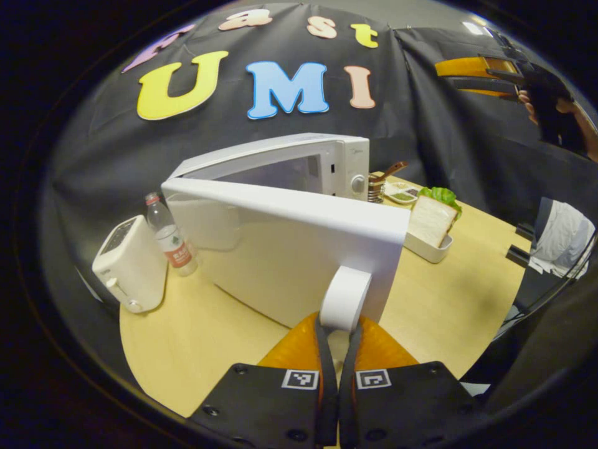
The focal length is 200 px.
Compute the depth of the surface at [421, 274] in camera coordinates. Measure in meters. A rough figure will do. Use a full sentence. Along the camera's viewing axis, the surface at [421, 274] is 0.36 m out.
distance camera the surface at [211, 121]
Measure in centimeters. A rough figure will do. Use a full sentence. The surface at [211, 121] appears at a camera distance of 58 cm.
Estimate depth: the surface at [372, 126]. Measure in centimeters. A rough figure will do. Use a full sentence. The depth of the surface at [372, 126] is 86 cm.
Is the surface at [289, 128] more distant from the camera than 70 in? No
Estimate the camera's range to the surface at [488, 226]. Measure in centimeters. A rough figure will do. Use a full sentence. Measured from the camera, the surface at [488, 226] is 44 cm away.
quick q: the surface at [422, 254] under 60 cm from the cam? Yes
